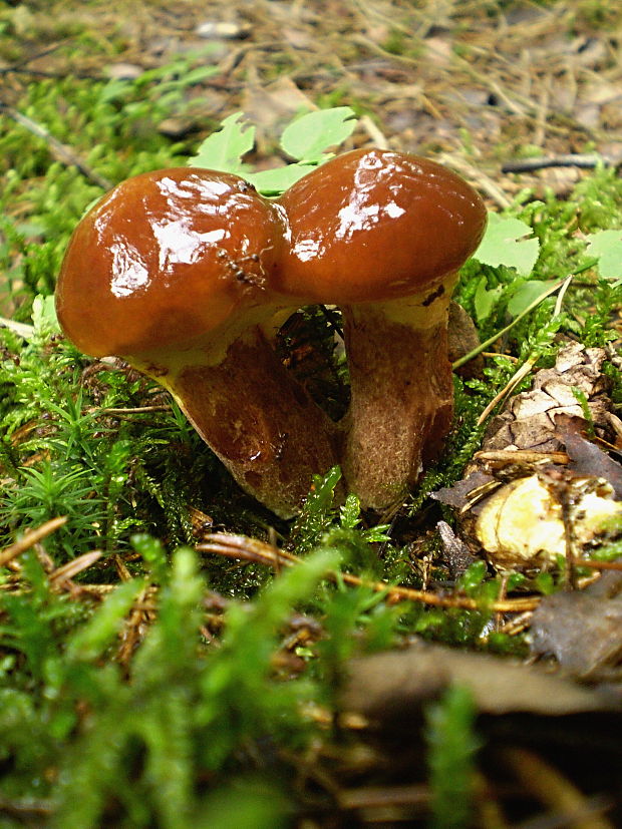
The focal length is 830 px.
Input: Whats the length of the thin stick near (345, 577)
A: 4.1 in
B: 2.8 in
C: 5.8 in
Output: B
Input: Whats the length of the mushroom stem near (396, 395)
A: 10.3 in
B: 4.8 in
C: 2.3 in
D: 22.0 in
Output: C
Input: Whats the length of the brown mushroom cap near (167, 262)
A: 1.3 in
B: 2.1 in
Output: B
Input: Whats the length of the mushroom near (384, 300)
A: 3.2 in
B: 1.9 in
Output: A
